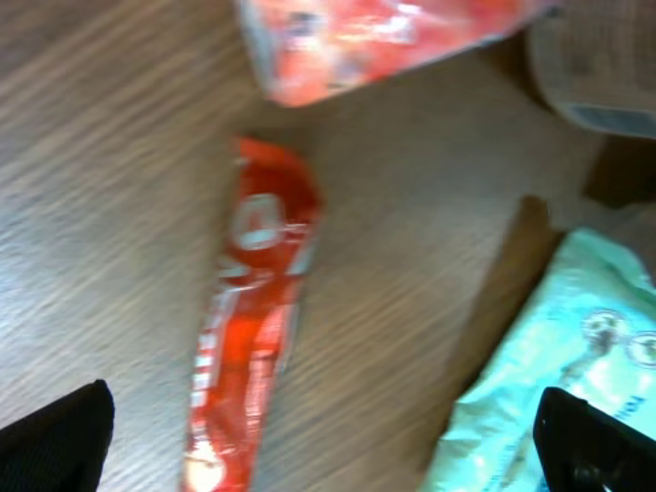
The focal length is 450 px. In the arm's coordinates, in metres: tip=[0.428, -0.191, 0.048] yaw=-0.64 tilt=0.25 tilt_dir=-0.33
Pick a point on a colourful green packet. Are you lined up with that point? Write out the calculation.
Colourful green packet: at (611, 340)
Spot straight below the gripper: (285, 297)
Gap right in the image: about 0.107 m
Gap up in the image: about -0.015 m
Image right, in the arm's axes = (cos(yaw), sin(yaw)) = (cos(-0.64), sin(-0.64)) = (0.802, -0.597)
Image up, in the arm's axes = (-sin(yaw), cos(yaw)) = (0.597, 0.802)
Move = gap right * image right + gap up * image up = 0.107 * (0.802, -0.597) + (-0.015) * (0.597, 0.802) = (0.077, -0.076) m
Target = tip + move = (0.428, -0.191) + (0.077, -0.076) = (0.505, -0.267) m
Distance to move = sqrt(0.077^2 + (-0.076)^2) = 0.108 m
Lined up (within 0.02 m)? 0.108 >= 0.02, so no
